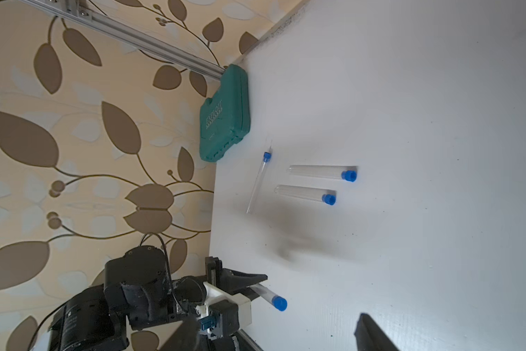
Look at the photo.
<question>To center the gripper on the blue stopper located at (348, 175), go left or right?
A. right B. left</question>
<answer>A. right</answer>
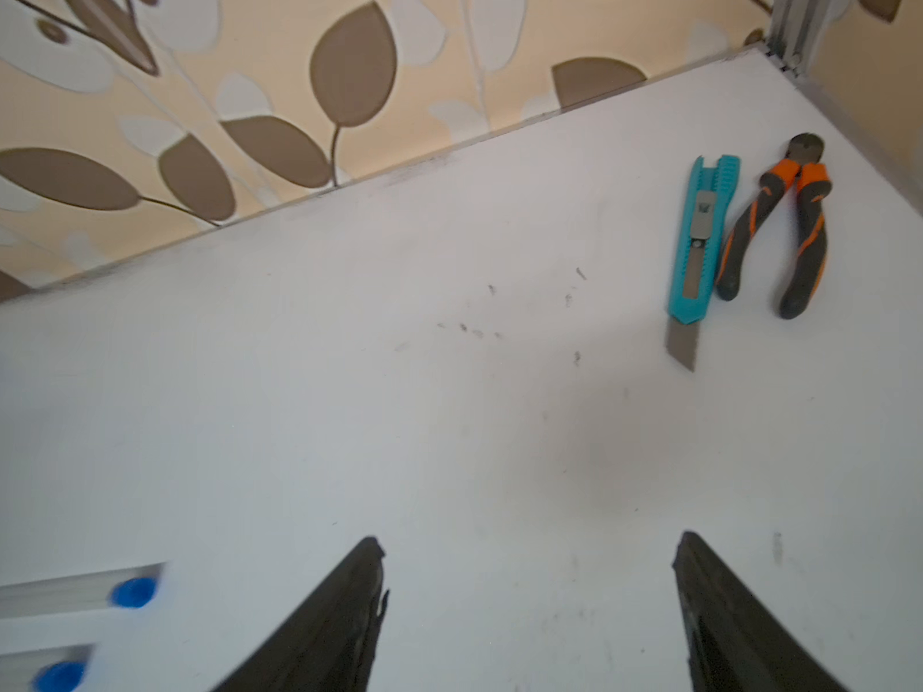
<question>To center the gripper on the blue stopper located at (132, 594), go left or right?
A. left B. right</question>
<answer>A. left</answer>
